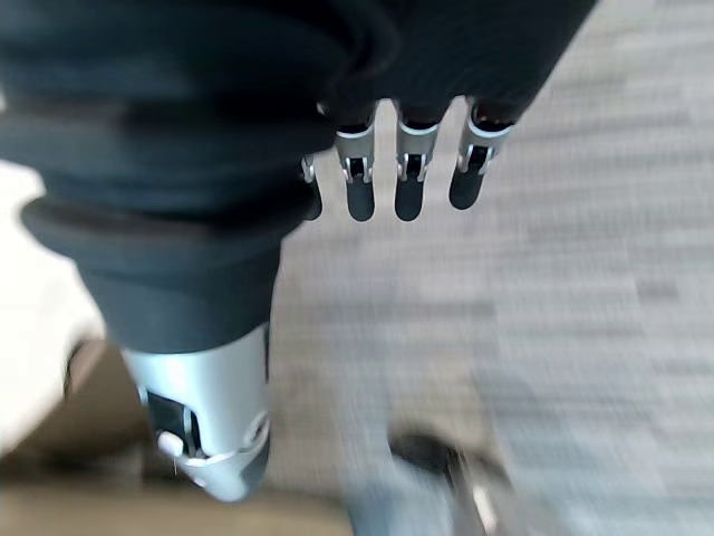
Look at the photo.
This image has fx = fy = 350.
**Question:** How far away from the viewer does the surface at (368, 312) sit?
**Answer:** About 67.8 cm.

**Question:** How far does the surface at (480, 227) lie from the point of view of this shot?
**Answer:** About 67.8 cm.

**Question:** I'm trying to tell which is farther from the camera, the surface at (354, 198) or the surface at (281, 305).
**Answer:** The surface at (281, 305).

